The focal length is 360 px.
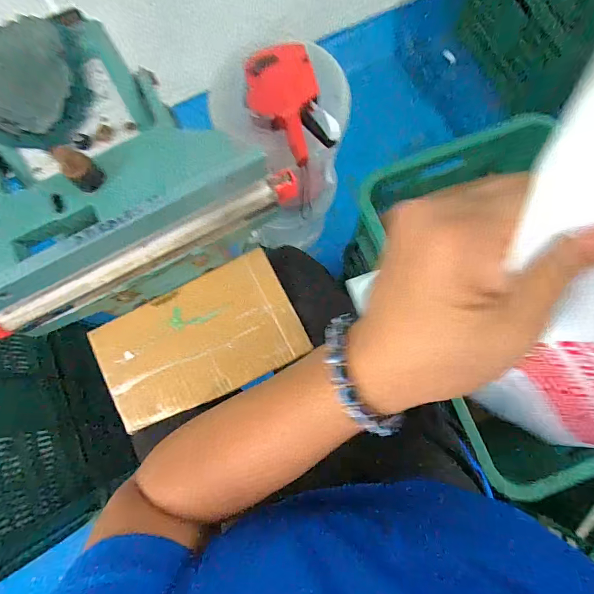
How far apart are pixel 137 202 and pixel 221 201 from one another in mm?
95

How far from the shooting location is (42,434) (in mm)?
657

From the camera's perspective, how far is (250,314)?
51.9 cm

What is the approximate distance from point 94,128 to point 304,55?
1.258ft

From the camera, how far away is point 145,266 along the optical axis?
1.458 feet

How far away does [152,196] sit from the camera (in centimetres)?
37.6

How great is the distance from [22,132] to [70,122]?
5.4cm

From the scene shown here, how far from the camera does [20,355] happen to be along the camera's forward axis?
2.281 feet

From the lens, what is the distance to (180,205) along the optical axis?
0.397 metres

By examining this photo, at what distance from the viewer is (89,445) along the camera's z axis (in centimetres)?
77.8

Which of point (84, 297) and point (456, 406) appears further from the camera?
point (456, 406)

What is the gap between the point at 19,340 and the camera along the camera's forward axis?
69.3 centimetres

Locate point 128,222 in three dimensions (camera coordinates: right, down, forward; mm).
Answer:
(-176, -78, 371)

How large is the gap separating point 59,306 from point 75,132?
0.204 meters

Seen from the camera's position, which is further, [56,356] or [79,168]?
[56,356]

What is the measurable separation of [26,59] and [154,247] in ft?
0.789

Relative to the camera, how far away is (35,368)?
72.2cm

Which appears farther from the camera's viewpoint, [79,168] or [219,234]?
[219,234]

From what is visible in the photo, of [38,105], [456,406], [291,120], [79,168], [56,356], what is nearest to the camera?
[79,168]

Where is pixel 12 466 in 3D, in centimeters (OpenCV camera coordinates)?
(-46.6, 27.8, 58.3)

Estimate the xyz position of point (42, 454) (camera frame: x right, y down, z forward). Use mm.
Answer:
(-474, 292, 662)

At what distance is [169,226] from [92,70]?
0.652 ft

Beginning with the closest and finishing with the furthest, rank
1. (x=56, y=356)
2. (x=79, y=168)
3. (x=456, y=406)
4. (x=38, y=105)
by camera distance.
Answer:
(x=79, y=168) < (x=38, y=105) < (x=456, y=406) < (x=56, y=356)
